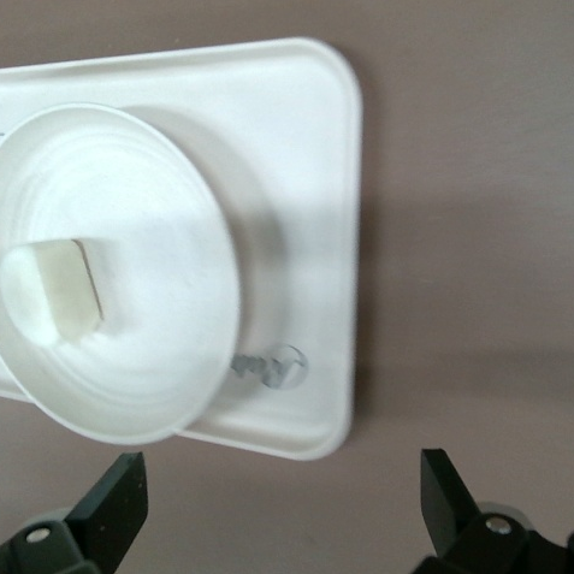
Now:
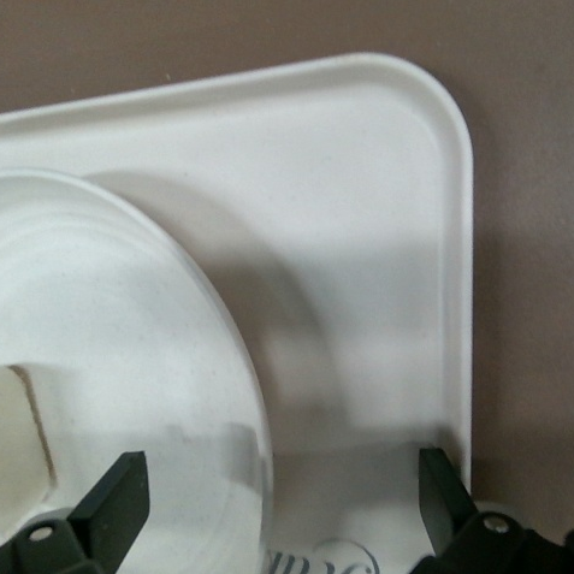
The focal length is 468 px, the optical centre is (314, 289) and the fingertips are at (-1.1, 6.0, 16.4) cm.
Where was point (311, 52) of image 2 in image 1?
[270, 32]
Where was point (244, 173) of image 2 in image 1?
[227, 112]
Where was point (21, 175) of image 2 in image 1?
[81, 107]
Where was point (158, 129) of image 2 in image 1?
[170, 78]
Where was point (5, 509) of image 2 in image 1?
[75, 325]
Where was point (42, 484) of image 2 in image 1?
[95, 314]
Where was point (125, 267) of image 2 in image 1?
[149, 171]
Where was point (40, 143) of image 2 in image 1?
[87, 83]
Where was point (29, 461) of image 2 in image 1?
[86, 298]
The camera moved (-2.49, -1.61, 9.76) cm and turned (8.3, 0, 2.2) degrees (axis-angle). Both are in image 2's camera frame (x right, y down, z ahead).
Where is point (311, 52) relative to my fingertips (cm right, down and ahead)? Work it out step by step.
Same point in image 1: (270, 32)
Lens distortion: small
With the camera's turn undone = (270, 32) rotated by (-8.3, 0, -2.2) degrees = (265, 116)
Parallax in y = 116 - 52 = 64 px
Pixels from centre = 116 - 289 = -173 px
Depth = (focal length * move down - pixels from centre * move ahead) / parallax = (468 * (-1.61) - (-173) * 9.76) / 64 = (-753.48 - (-1688.48)) / 64 = 935 / 64 = 14.6 cm
Right of the camera = (x - centre x) * depth / focal length = (311 - 314) * 14.6 / 468 = -0.1 cm
Down from the camera = (y - centre y) * depth / focal length = (52 - 289) * 14.6 / 468 = -7.4 cm
From the fingertips = (right, down, depth) - fingertips = (-0.1, -7.4, 14.6) - (-1.1, 6.0, 16.4) = (1.0, -13.4, -1.8) cm
If I closed now, would that point be between the fingertips? no
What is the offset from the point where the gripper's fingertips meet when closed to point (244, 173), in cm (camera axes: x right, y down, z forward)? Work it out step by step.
Same point in image 1: (227, 112)
Lens distortion: small
With the camera's turn undone = (227, 112) rotated by (-8.3, 0, -2.2) degrees = (225, 189)
Parallax in x = 225 - 244 = -19 px
Pixels from centre = 225 - 314 = -89 px
Depth = (focal length * move right - pixels from centre * move ahead) / parallax = (468 * (-2.49) - (-89) * 9.76) / (-19) = (-1165.32 - (-868.64)) / (-19) = -296.68 / (-19) = 15.6 cm
Right of the camera = (x - centre x) * depth / focal length = (244 - 314) * 15.6 / 468 = -2.3 cm
Down from the camera = (y - centre y) * depth / focal length = (173 - 289) * 15.6 / 468 = -3.9 cm
From the fingertips = (right, down, depth) - fingertips = (-2.3, -3.9, 15.6) - (-1.1, 6.0, 16.4) = (-1.2, -9.9, -0.8) cm
If I closed now, would that point be between the fingertips? no
